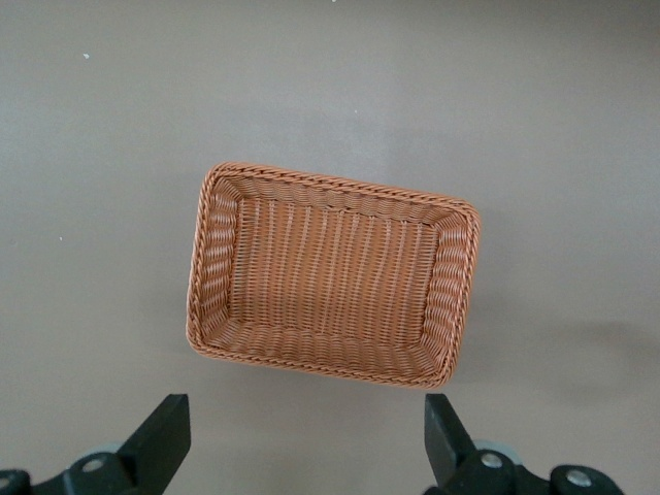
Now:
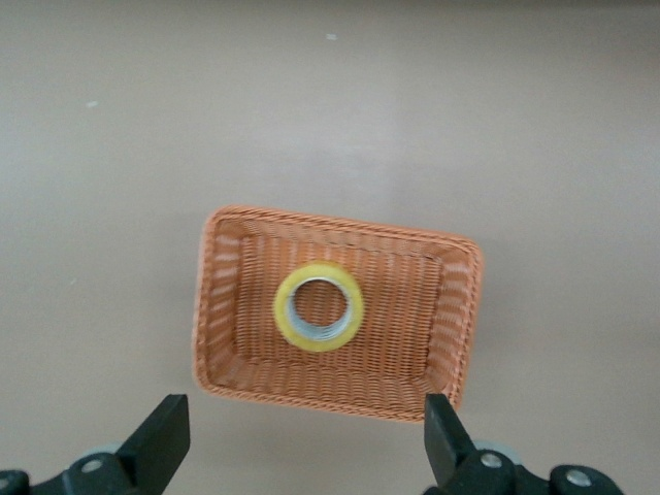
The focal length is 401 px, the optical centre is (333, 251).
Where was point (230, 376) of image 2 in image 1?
[224, 339]
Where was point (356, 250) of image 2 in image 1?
[353, 214]
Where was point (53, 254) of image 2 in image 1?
[42, 212]
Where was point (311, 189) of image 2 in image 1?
[310, 151]
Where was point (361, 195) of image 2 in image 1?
[360, 159]
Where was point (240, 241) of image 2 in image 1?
[237, 203]
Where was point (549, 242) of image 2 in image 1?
[544, 212]
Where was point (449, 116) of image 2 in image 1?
[450, 81]
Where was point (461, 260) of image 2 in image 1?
[459, 225]
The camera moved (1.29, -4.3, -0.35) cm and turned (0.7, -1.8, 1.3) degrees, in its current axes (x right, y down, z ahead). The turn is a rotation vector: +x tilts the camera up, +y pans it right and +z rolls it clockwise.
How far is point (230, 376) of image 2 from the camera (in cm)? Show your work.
Same point in image 1: (224, 339)
Lens distortion: small
With the camera's turn undone = (224, 339) rotated by (-0.7, 1.8, -1.3) degrees = (239, 346)
Shift in y = 346 − 376 = -30 px
Pixels from centre = 346 − 251 = 95 px
Depth = (focal length × move down − pixels from centre × move ahead) ÷ shift = (401 × (-4.3) − 95 × (-0.35)) ÷ (-30) = (-1724.3 − (-33.25)) ÷ (-30) = -1691.05 ÷ (-30) = 56.4 cm
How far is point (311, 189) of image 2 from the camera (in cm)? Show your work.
Same point in image 1: (310, 151)
Lens distortion: small
With the camera's turn undone = (310, 151) rotated by (-0.7, 1.8, -1.3) degrees = (320, 157)
Shift in y = 157 − 189 = -32 px
Pixels from centre = 157 − 251 = -94 px
Depth = (focal length × move down − pixels from centre × move ahead) ÷ shift = (401 × (-4.3) − (-94) × (-0.35)) ÷ (-32) = (-1724.3 − 32.9) ÷ (-32) = -1757.2 ÷ (-32) = 54.9 cm
